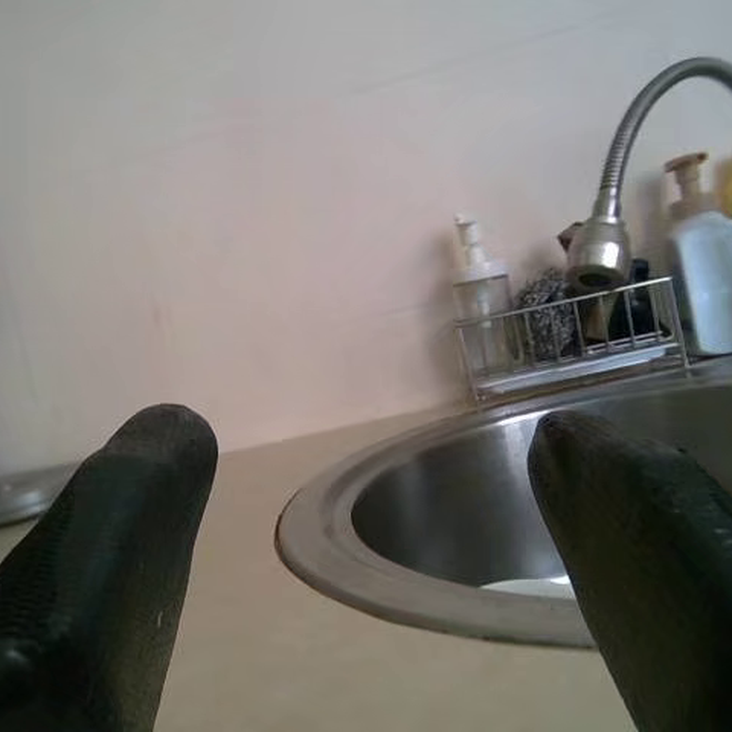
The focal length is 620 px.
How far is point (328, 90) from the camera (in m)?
0.65
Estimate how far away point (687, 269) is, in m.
0.57
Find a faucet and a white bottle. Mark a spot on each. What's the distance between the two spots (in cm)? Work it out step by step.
Faucet: at (600, 258), depth ≈ 41.3 cm
White bottle: at (708, 250), depth ≈ 56.6 cm
Gap across the image ≈ 16.9 cm
Depth gap = 56.6 - 41.3 = 15.3 cm
Straight-line distance = √(gap across the image² + depth gap²) = √(16.9² + 15.3²) = 22.8 cm
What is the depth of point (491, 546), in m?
0.52
